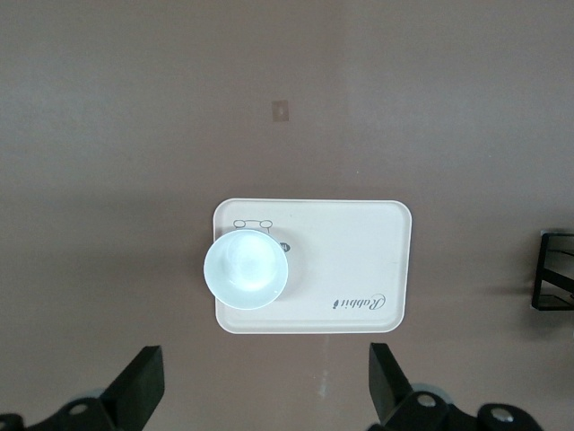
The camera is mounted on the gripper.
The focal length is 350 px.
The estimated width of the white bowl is twelve centimetres.
